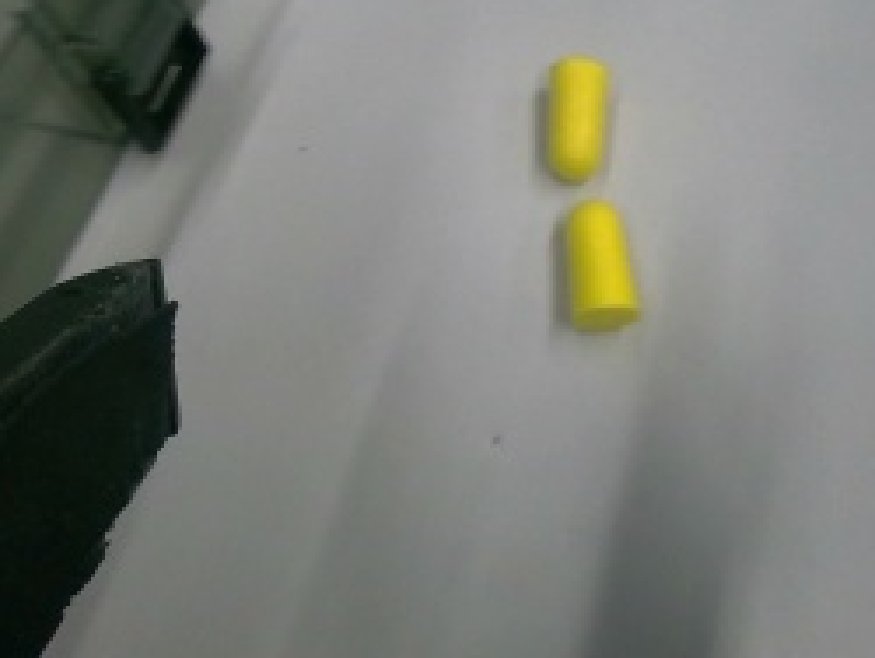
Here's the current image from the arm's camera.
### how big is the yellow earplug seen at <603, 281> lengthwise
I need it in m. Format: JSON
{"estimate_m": 0.025}

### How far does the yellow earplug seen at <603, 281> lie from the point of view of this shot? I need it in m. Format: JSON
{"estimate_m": 0.137}

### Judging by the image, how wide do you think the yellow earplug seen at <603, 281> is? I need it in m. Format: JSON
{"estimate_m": 0.012}

